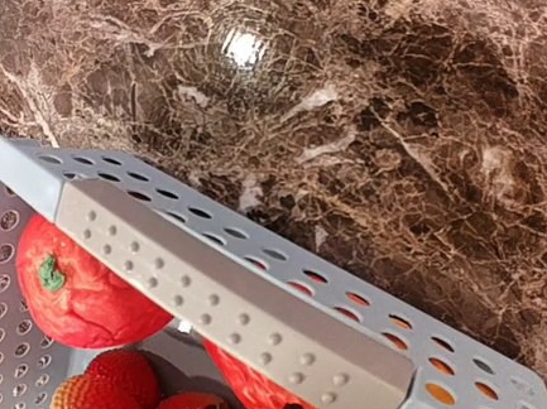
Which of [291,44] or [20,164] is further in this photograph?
[291,44]

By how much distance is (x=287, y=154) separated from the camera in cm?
15.5

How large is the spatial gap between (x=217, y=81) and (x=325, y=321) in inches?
4.55

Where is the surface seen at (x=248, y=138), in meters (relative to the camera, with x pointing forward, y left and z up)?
(0.161, 0.009, 0.025)

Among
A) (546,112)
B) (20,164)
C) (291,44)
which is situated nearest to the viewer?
(20,164)

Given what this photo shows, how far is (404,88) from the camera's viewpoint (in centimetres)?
13.6

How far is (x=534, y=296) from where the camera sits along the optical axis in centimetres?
12.6

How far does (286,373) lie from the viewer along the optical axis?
0.226 feet

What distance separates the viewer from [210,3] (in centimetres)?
16.0

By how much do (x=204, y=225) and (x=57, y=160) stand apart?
44 millimetres

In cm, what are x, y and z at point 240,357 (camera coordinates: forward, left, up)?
(7.2, 0.6, -2.7)

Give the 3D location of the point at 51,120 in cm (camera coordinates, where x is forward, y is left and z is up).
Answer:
(20.3, 11.6, 4.4)

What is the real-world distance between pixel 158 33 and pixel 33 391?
19.4 cm

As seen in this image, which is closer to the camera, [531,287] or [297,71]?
[531,287]

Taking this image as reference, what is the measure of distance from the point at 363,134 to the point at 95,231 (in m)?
0.095

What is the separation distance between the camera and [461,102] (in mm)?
130

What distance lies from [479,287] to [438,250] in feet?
0.063

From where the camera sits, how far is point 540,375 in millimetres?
127

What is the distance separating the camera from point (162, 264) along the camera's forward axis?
7.6 centimetres

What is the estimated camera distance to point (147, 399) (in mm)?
166

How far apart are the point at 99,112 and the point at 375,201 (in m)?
0.132

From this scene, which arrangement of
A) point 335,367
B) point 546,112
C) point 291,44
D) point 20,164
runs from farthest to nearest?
point 291,44
point 546,112
point 20,164
point 335,367

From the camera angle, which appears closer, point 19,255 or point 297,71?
point 19,255
